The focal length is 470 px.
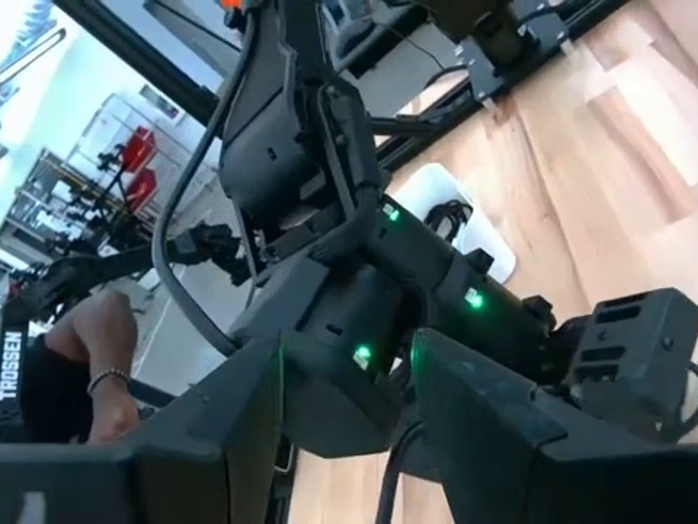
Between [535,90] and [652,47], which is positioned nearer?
[652,47]

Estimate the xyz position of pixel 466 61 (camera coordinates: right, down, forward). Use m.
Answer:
(0.177, -0.306, 0.738)

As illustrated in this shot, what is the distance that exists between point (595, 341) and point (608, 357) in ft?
0.036

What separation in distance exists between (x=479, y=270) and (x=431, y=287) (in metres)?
0.042

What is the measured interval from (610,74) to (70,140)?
5078mm

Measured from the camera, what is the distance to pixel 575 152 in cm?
50.1

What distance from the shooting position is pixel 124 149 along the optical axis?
4.648 meters

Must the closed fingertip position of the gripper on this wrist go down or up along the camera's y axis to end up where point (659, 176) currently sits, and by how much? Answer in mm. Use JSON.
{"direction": "up", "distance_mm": 90}

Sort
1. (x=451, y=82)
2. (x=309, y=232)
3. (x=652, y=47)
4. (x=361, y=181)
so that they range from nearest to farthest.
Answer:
(x=361, y=181) → (x=309, y=232) → (x=652, y=47) → (x=451, y=82)

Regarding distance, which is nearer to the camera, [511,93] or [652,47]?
[652,47]

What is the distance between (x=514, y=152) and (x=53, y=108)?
5.135 meters

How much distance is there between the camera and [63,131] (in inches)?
174.82

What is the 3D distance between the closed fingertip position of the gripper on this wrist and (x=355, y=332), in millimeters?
84

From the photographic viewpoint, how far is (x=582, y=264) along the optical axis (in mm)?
419

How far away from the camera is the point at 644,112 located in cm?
46.5

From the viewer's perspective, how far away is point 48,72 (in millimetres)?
4341

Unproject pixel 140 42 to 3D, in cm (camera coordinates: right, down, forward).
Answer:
(-29.6, -31.1, 64.5)

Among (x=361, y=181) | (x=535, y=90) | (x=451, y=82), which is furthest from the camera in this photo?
(x=451, y=82)

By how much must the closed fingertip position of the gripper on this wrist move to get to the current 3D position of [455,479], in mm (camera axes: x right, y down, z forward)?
(18, 20, -22)

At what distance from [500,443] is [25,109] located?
5440 millimetres

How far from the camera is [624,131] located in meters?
0.469

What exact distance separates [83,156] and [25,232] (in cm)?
92.2

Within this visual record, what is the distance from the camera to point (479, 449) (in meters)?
0.077

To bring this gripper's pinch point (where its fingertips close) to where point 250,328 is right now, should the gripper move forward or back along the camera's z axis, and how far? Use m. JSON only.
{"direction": "forward", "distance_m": 0.079}

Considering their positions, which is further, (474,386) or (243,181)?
(243,181)

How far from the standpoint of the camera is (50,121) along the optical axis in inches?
173.01

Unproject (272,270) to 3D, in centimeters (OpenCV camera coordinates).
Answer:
(-3.8, 0.4, 22.8)
